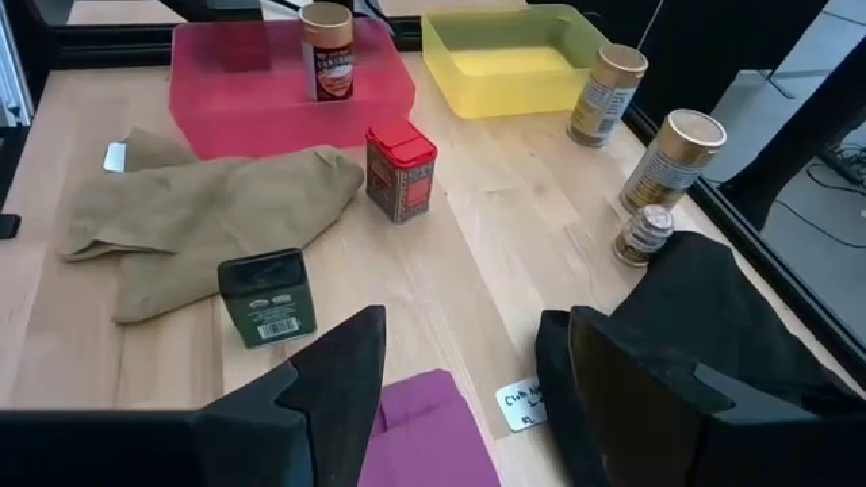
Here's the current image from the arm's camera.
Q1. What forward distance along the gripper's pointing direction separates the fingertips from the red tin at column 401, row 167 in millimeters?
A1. Roughly 298 millimetres.

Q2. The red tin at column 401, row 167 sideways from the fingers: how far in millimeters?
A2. Left by 42 millimetres.

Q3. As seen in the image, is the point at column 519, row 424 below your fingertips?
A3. Yes.

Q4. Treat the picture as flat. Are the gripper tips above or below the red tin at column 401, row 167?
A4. Below.

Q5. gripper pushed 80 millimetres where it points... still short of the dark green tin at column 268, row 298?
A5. Yes.

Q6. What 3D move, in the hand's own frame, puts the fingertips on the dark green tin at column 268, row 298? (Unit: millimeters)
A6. Left by 128 millimetres, down by 87 millimetres, forward by 179 millimetres.

